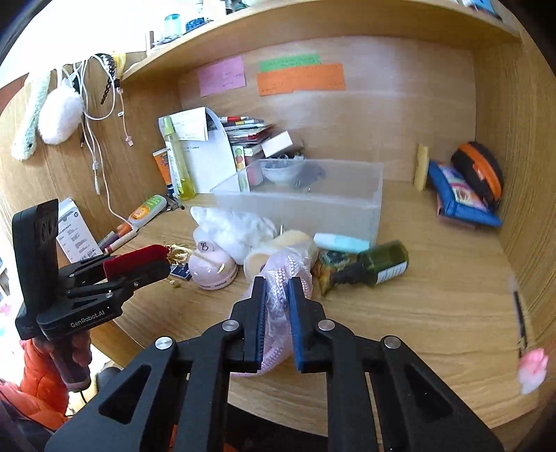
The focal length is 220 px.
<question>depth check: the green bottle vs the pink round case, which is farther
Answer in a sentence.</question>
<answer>The pink round case sits farther back.</answer>
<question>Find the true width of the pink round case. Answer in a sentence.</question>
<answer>My estimate is 0.062 m.</answer>
